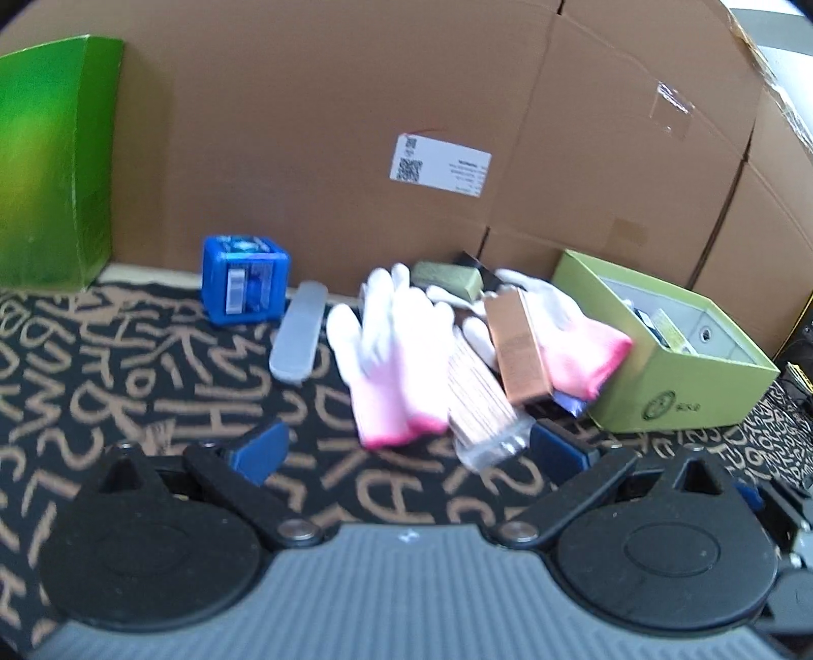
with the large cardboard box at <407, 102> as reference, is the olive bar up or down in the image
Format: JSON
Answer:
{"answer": "down"}
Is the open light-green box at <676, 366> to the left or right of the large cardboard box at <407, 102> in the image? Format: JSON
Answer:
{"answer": "right"}
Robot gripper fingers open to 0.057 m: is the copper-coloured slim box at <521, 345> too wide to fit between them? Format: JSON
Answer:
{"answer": false}
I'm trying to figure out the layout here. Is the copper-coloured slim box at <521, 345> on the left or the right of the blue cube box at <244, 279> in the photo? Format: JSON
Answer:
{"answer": "right"}
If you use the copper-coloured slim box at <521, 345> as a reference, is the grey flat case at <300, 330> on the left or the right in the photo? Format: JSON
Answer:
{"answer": "left"}
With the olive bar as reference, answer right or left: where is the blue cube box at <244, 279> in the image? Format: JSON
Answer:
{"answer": "left"}
